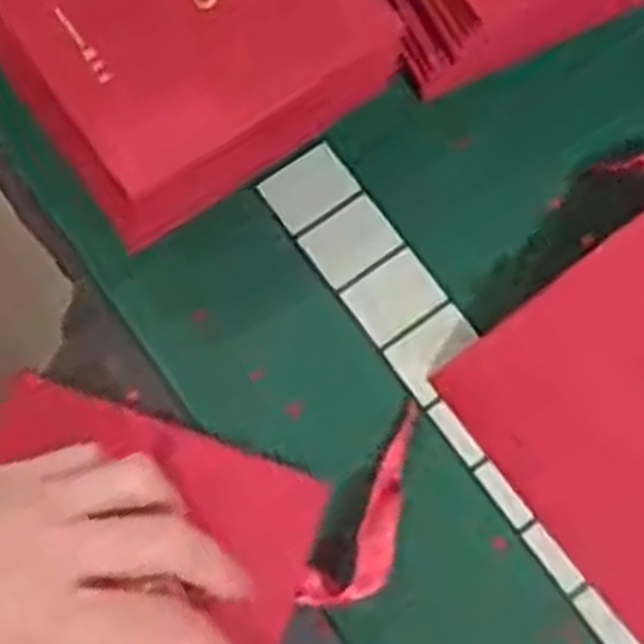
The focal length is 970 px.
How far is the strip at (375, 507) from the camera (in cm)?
39.2
